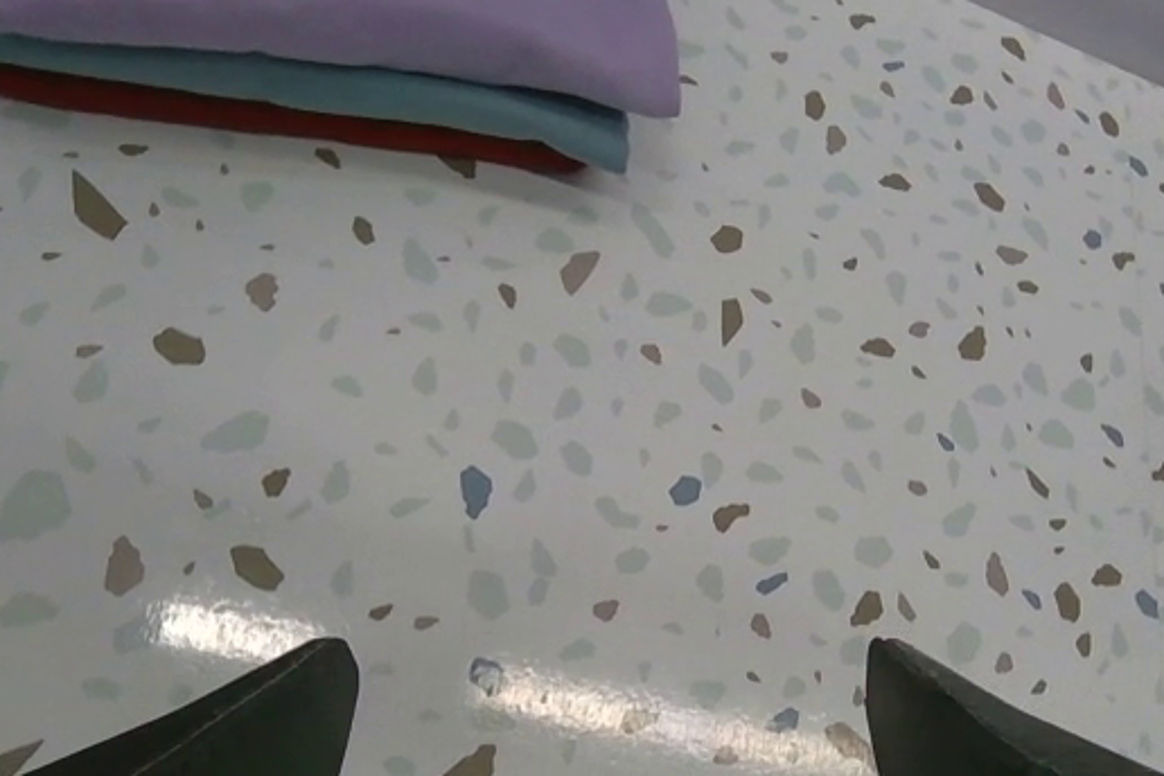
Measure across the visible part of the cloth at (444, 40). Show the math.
Physical size ≈ 22.2 cm
Endpoints: (75, 40), (675, 40)
Size in the image = 675 - 75 = 600 px
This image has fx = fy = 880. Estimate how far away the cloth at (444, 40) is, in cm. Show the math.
Depth = focal length × physical size / size in the image = 880 × 22.2 / 600 = 32.6 cm
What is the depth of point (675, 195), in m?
0.427
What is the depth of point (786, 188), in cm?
45.0
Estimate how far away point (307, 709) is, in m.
0.127
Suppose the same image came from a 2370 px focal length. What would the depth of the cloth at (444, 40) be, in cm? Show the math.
Depth = focal length × physical size / size in the image = 2370 × 22.2 / 600 = 87.7 cm
